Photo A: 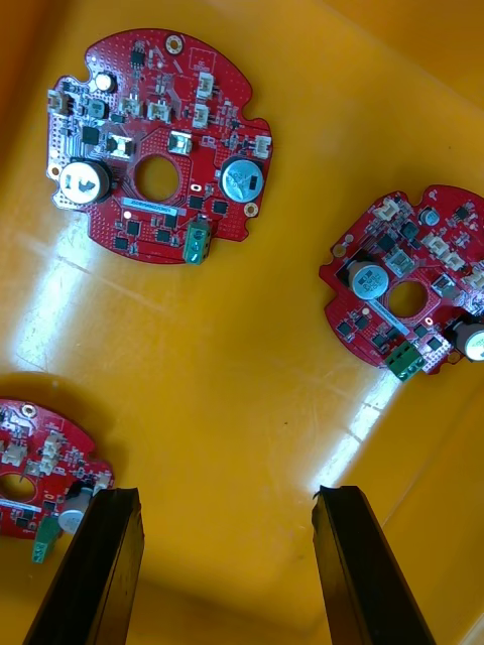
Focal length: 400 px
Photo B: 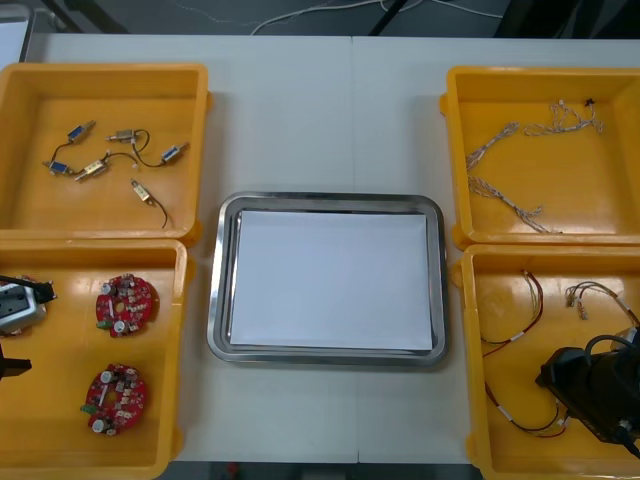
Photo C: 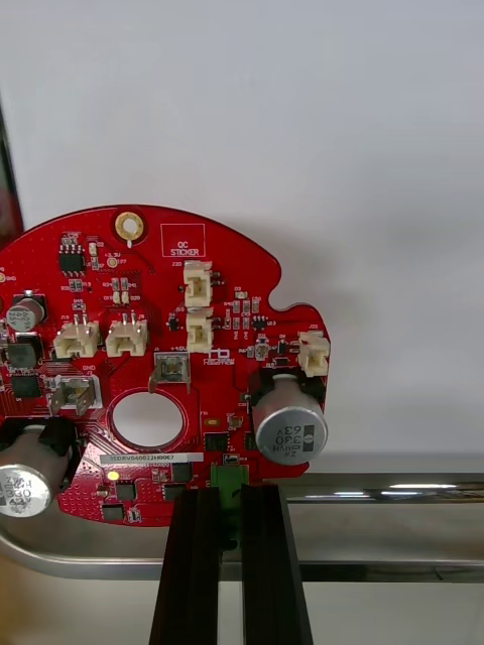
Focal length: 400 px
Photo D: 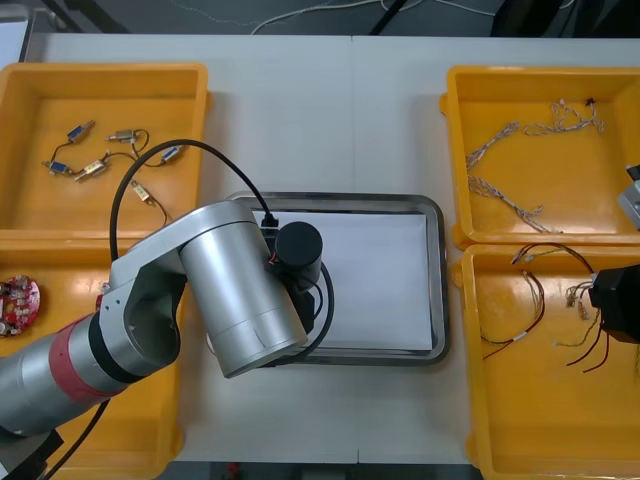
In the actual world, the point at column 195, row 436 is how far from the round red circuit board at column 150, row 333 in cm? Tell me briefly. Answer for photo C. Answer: roughly 3.5 cm
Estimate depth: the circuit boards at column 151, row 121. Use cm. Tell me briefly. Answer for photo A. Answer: 15.7 cm.
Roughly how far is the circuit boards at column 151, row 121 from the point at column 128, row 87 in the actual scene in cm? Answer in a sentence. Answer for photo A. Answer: It's about 1.5 cm.
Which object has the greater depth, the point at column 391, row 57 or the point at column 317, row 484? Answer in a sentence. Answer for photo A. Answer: The point at column 317, row 484, it's more distant.
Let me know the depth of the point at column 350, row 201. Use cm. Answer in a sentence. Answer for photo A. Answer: Its depth is about 18.3 cm.
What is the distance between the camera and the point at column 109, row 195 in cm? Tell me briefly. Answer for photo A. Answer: Approximately 16.8 cm.
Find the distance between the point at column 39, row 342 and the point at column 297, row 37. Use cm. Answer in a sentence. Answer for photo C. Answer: That's roughly 10.6 cm.
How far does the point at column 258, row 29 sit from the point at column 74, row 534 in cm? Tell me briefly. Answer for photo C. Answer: ~17.5 cm
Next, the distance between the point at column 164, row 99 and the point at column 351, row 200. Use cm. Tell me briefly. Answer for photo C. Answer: Roughly 6.1 cm in a straight line.
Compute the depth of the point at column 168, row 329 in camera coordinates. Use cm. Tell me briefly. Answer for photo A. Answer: Somewhere near 19.1 cm.
